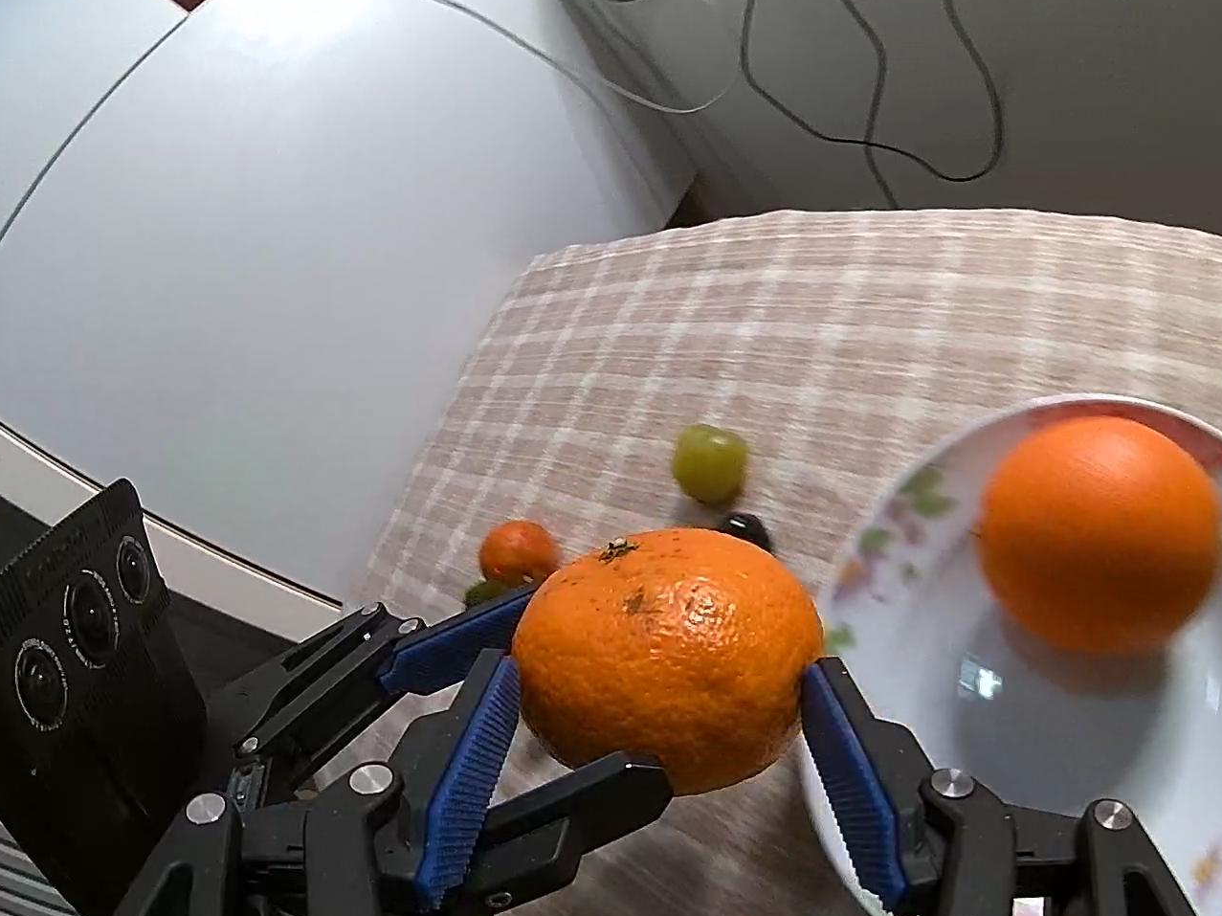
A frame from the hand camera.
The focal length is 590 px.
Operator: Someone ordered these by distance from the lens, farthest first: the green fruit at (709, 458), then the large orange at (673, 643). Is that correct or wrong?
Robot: correct
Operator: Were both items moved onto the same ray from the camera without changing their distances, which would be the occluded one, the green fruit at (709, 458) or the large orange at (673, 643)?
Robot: the green fruit
